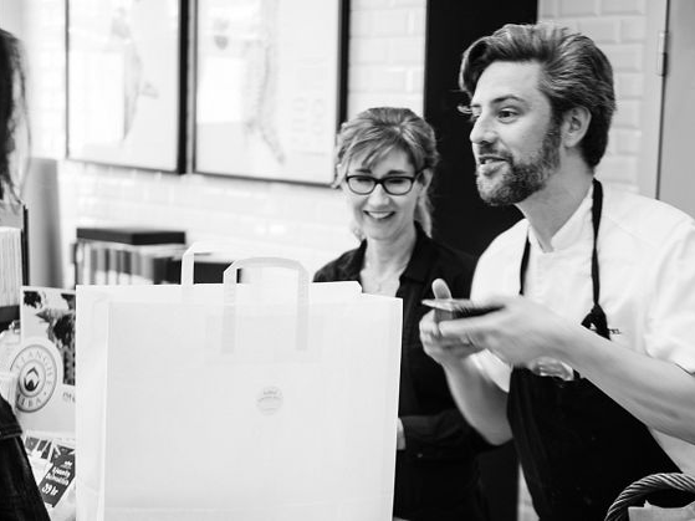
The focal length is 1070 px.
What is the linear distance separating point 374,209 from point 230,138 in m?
1.76

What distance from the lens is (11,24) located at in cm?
529

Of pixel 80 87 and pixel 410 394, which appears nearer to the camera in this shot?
pixel 410 394

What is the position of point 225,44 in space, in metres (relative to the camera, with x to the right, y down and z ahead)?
(-0.48, -0.85, 4.19)

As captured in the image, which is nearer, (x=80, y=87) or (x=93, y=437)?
(x=93, y=437)

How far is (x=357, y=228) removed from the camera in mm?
2743

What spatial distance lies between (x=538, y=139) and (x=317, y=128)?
1.73 metres

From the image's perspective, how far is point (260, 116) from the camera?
4061mm

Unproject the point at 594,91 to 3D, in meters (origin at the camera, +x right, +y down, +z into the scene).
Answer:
(0.50, -0.34, 2.17)

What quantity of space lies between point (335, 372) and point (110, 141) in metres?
3.47

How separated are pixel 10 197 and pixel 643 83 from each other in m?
2.41

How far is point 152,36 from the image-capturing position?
14.7 feet

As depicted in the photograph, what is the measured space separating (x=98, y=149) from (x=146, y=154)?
1.35ft

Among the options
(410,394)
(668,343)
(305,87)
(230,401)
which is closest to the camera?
(230,401)

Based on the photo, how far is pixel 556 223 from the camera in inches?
85.2

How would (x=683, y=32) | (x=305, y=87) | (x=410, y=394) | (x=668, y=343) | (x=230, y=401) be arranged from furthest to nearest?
(x=305, y=87), (x=683, y=32), (x=410, y=394), (x=668, y=343), (x=230, y=401)

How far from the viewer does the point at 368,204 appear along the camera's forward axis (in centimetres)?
258

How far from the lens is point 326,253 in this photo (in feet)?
12.6

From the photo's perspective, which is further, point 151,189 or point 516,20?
point 151,189

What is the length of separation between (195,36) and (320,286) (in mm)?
2916

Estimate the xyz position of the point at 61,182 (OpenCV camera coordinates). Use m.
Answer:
(-1.39, -0.38, 5.19)

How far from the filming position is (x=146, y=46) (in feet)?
14.9

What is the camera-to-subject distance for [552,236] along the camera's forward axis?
2.17 meters
